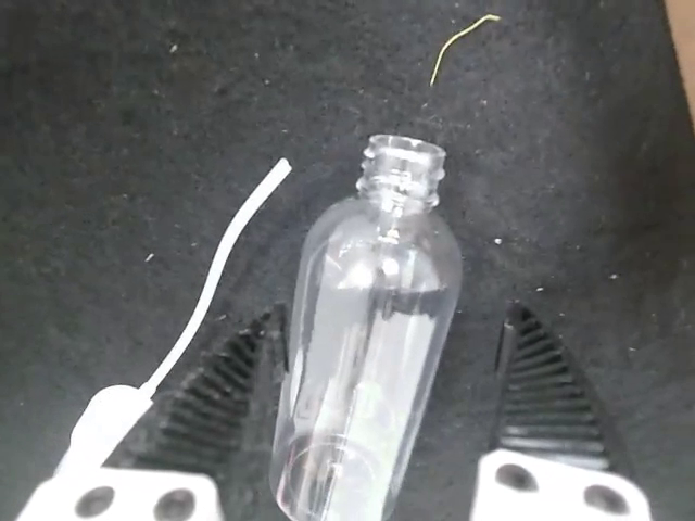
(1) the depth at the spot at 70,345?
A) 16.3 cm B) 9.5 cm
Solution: A) 16.3 cm
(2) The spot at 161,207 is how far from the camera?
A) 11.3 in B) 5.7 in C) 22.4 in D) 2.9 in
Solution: B) 5.7 in
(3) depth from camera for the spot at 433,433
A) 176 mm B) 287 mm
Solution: A) 176 mm
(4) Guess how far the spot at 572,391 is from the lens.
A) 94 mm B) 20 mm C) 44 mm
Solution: A) 94 mm
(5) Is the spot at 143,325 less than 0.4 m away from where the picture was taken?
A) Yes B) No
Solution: A) Yes
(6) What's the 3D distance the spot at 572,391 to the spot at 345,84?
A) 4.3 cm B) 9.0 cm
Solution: B) 9.0 cm
